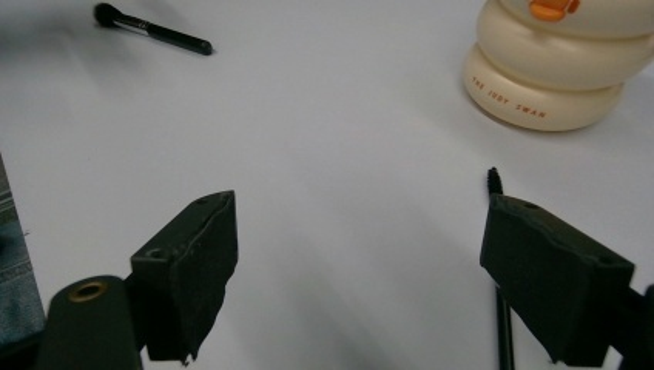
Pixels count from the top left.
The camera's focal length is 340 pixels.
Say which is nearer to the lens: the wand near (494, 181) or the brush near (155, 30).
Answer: The nearer one is the wand.
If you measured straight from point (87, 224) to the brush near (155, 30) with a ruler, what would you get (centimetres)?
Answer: The distance is about 21.5 cm.
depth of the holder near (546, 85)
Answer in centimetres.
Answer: I'd estimate 19.8 cm.
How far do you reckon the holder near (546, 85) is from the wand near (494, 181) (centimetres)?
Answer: They're about 6.6 cm apart.
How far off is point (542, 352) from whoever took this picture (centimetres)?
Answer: 13.9 cm from the camera.
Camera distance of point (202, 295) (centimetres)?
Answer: Roughly 7.5 cm from the viewpoint.
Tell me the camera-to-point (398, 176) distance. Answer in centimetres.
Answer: Somewhere near 20.5 cm.
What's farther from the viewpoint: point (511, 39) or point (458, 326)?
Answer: That's point (511, 39).
